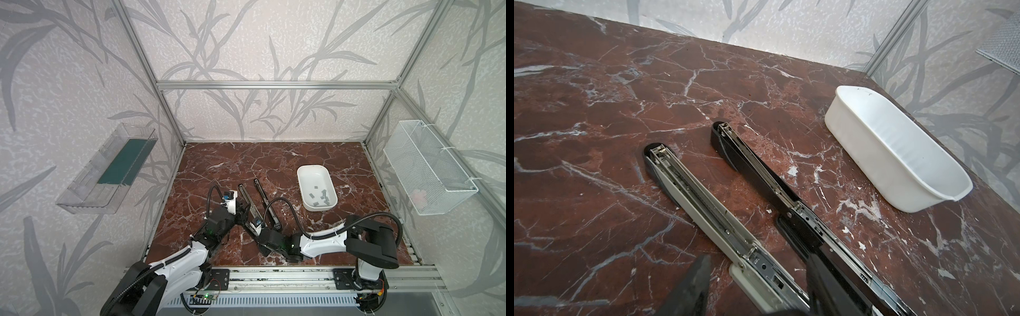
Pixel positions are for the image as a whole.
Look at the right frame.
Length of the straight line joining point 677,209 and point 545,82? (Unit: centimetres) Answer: 22.7 centimetres or so.
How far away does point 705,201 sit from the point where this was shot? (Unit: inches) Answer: I'd estimate 7.1 inches.
